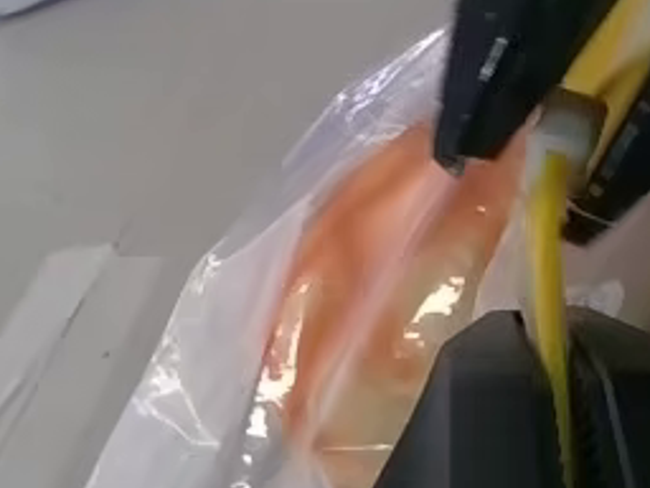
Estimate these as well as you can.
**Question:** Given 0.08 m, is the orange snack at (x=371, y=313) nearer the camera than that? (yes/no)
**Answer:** No

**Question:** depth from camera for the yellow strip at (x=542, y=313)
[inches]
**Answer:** 3.6 in

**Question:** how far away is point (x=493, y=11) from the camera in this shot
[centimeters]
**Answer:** 8.9 cm

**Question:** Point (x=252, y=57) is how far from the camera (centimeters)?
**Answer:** 35.6 cm

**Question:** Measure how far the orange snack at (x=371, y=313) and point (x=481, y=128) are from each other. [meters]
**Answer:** 0.078 m

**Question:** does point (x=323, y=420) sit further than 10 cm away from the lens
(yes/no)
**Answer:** Yes

